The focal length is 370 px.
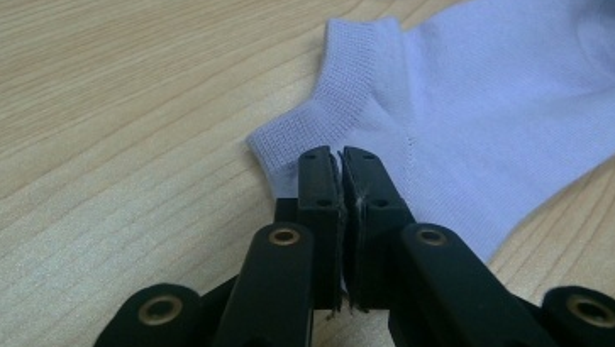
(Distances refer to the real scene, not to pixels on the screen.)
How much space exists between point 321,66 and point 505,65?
0.073 m

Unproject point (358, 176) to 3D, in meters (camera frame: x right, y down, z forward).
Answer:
(0.012, 0.001, 0.085)

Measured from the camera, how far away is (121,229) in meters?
0.101

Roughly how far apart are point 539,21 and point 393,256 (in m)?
0.134

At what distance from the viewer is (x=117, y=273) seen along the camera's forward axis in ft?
0.314

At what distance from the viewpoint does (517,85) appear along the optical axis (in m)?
0.140

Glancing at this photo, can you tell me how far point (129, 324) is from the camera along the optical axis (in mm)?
55

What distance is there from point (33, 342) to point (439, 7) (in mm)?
183

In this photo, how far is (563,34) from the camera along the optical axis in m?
0.151

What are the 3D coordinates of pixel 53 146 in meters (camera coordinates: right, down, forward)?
(-0.077, -0.008, 0.109)

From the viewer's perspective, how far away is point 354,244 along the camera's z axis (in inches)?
3.02

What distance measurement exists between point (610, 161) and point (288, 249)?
0.437 ft

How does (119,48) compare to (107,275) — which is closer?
(107,275)

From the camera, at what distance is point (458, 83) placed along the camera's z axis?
0.135m

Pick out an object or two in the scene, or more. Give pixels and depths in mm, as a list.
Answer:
- flat lavender sock (483, 124): 116 mm

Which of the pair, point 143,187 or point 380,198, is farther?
point 143,187

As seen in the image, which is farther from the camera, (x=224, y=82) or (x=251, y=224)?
(x=224, y=82)

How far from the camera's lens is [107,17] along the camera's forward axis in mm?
133
